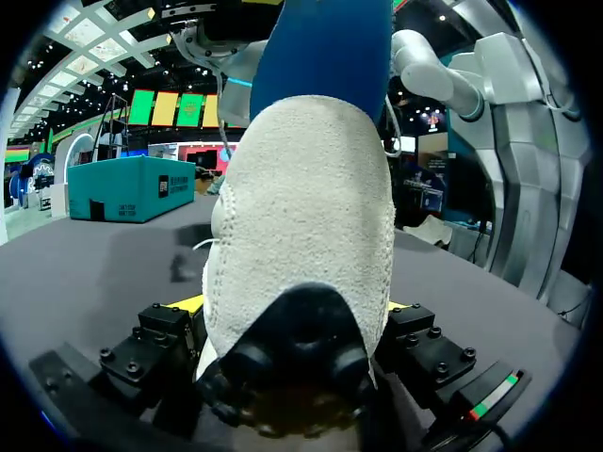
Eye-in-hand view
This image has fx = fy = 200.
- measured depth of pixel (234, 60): 0.2 meters
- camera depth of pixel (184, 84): 4.5 meters
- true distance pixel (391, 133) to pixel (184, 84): 6.3 meters
